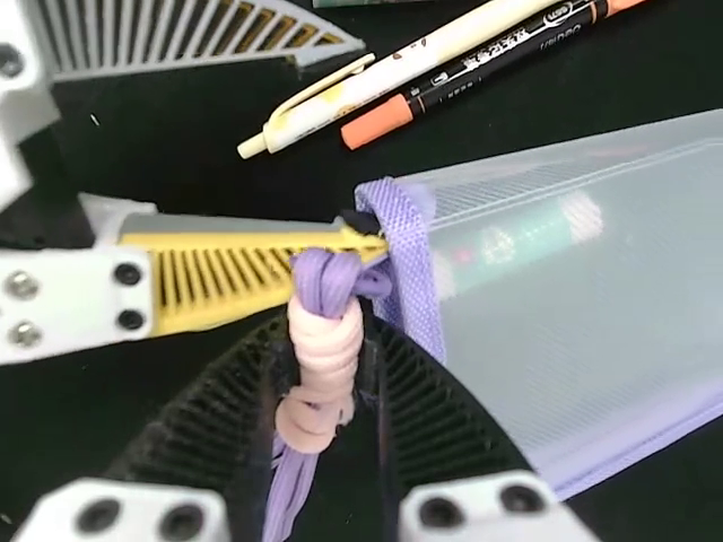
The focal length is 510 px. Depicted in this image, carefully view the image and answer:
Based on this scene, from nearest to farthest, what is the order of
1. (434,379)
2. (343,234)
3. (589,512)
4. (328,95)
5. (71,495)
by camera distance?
(71,495) → (434,379) → (343,234) → (328,95) → (589,512)

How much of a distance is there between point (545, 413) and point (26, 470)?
23.6 centimetres

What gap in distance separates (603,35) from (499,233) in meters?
0.082

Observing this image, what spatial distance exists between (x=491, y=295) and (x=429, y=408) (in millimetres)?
126

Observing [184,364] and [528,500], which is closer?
[528,500]

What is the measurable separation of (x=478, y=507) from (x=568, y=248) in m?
0.162

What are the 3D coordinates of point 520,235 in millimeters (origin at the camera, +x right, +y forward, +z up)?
(68, 211, 13)

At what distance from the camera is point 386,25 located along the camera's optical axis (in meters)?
0.189

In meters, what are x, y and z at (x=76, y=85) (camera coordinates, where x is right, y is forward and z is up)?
(-0.104, 0.191, 0.067)

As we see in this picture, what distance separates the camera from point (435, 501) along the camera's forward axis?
0.077 metres

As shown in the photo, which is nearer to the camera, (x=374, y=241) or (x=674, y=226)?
(x=374, y=241)

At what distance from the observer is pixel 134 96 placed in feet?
0.633

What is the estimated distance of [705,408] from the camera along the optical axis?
0.239 meters

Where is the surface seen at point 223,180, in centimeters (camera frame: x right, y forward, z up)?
(-5.2, 20.2, 3.4)

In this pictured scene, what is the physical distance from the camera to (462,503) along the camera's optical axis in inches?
2.97

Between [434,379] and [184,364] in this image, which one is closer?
[434,379]

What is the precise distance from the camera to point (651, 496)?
0.252 meters

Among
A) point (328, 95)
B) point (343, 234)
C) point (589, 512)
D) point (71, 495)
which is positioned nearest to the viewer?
point (71, 495)

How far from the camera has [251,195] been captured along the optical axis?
0.204 metres

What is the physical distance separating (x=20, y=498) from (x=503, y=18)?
0.941ft

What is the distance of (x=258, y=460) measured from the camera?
0.316 feet

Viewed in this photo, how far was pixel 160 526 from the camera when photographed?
71mm

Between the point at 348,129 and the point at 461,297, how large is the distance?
84 mm
